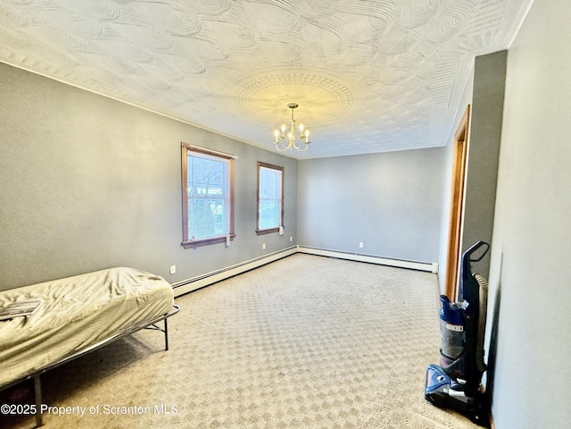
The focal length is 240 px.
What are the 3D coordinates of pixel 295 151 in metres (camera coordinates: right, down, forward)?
(0.22, -1.36, 5.16)

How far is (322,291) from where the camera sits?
3.59 meters

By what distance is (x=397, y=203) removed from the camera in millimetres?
4887

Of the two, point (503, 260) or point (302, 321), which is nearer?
point (503, 260)

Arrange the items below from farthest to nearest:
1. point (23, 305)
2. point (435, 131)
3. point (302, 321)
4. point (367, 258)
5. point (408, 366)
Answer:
point (367, 258), point (435, 131), point (302, 321), point (408, 366), point (23, 305)

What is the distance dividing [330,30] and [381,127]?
219 centimetres

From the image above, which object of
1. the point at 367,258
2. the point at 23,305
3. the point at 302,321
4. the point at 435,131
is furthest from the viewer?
the point at 367,258

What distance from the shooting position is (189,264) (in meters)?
3.48

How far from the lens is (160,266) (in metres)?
3.11

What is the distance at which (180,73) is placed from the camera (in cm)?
204

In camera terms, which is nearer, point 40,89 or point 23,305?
point 23,305

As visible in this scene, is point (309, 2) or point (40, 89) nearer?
point (309, 2)

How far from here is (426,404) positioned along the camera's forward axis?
1598mm

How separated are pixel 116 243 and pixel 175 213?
79 cm

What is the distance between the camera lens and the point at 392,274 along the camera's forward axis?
4418mm

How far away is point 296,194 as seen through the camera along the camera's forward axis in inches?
239

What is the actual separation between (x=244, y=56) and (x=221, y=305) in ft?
8.93

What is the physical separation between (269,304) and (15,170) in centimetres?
280

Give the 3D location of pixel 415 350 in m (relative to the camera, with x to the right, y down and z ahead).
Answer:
(1.18, 1.24, 2.18)

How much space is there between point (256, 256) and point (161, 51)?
12.0 feet

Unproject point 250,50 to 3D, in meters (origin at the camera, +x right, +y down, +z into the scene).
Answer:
(-0.25, -1.16, 1.69)

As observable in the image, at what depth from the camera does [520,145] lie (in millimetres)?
1248

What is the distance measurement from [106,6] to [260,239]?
394 cm
